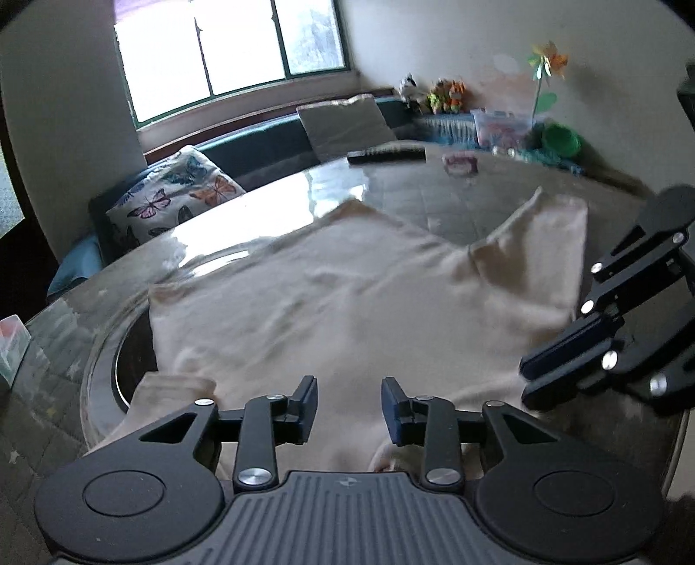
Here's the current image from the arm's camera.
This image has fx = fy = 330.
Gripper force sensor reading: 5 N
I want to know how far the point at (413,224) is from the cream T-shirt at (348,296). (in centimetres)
14.6 cm
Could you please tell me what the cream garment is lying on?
On the grey table
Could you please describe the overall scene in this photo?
A cream garment is spread out on a grey table, with black gripper parts visible in the foreground and another black mechanical part at the right. Behind the table there is dark seating with cushions beneath a bright window. Some small toys and a colourful pinwheel are in the far corner.
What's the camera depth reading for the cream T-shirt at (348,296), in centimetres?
27.0 cm
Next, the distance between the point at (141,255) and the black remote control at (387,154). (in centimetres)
51.1 cm
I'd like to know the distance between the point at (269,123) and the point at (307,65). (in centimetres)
123.0 cm
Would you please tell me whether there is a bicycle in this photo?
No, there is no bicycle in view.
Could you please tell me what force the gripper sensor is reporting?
The gripper force sensor is reporting 5 N.
